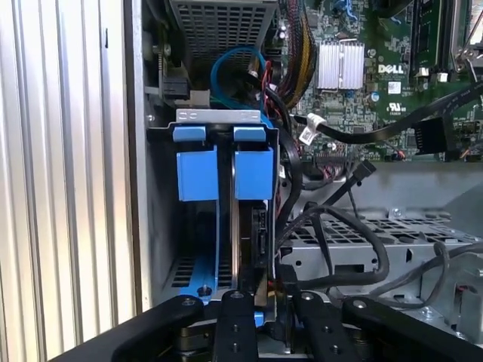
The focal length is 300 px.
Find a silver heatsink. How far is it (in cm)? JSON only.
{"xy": [341, 58], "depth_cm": 28.1}
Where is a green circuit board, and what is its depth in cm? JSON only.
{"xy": [349, 111], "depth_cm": 29.6}
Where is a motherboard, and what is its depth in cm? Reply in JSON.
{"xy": [398, 50], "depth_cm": 29.1}
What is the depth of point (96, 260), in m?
0.314
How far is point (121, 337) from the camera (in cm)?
8.8
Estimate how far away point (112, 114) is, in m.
0.300
